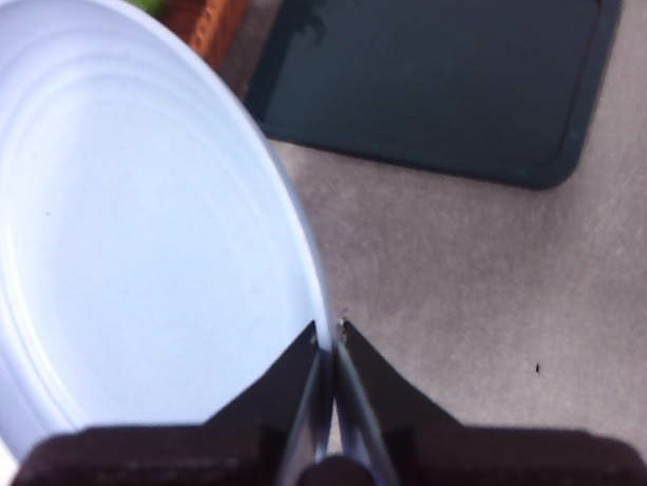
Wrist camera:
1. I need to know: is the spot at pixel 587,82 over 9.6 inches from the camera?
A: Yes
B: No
A
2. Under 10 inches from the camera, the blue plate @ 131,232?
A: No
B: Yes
B
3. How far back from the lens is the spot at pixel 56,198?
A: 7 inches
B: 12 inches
A
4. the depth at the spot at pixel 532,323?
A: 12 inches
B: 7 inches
A
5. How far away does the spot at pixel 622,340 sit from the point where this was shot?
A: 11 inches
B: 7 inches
A
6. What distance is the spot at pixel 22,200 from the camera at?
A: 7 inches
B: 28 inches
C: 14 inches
A
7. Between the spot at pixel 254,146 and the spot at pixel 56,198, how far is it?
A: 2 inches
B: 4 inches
B
